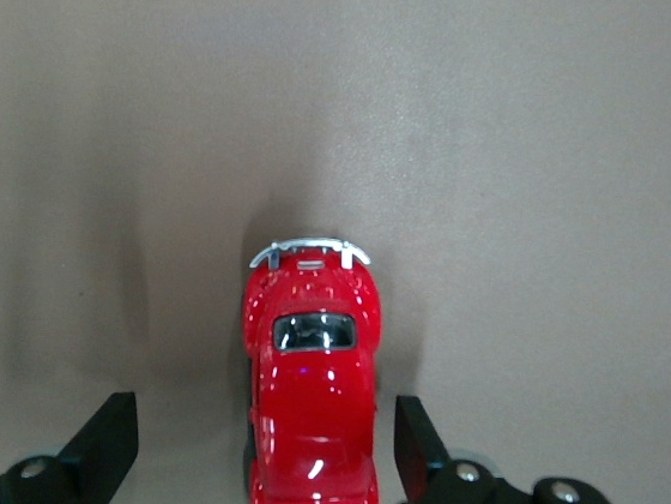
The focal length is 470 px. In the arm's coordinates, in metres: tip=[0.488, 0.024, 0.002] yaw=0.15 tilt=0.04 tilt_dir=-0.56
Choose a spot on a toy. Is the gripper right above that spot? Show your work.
Toy: pixel (310, 396)
Spot straight below the gripper: (270, 409)
Error right in the picture ≈ 0.013 m
Error up in the picture ≈ 0.018 m
Picture right, in the arm's axes = (cos(yaw), sin(yaw)) = (cos(0.15), sin(0.15)) = (0.989, 0.149)
Picture up, in the arm's axes = (-sin(yaw), cos(yaw)) = (-0.149, 0.989)
Move = error right × picture right + error up × picture up = 0.013 × (0.989, 0.149) + 0.018 × (-0.149, 0.989) = (0.010, 0.020) m
Target = tip + move = (0.488, 0.024) + (0.010, 0.020) = (0.498, 0.044) m
Length of the move = √(0.010² + 0.020²) = 0.022 m
Lined up (within 0.02 m)? 0.022 ≥ 0.02, so no
